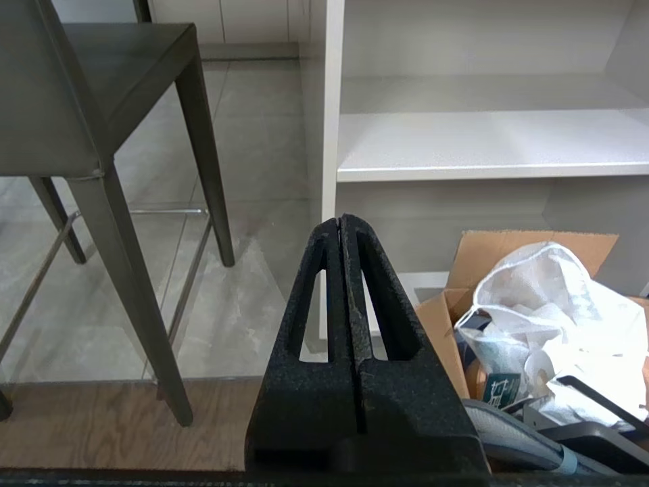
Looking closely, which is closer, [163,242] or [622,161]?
[622,161]

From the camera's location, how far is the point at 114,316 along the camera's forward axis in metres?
0.981

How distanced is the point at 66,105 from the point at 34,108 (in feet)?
0.105

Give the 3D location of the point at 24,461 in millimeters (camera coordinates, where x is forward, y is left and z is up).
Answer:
(734, 526, -383)

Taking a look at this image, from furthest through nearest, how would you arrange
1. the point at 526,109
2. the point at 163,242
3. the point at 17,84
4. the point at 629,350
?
the point at 163,242
the point at 526,109
the point at 629,350
the point at 17,84

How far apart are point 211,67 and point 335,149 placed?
73.70 inches

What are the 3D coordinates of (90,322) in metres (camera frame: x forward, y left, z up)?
(0.966, 0.533, -0.179)

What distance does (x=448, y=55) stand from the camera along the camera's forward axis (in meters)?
0.838

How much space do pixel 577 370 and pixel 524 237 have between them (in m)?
0.199

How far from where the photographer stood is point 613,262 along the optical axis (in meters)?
0.861

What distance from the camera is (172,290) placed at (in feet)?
3.425

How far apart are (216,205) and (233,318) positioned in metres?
0.259

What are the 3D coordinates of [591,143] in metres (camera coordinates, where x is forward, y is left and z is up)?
(0.650, -0.390, 0.146)

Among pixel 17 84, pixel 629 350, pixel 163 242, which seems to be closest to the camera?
pixel 17 84

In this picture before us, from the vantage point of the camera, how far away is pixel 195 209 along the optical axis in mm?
1207

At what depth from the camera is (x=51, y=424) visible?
2.581ft

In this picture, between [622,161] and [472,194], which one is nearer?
[622,161]

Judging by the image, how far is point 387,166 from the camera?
58.9 centimetres

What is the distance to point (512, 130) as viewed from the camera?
67.6 centimetres

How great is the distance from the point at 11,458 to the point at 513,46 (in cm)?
118.0

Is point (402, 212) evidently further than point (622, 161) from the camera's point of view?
Yes

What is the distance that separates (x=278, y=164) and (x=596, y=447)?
46.92 inches

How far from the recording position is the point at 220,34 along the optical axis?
2.159 m
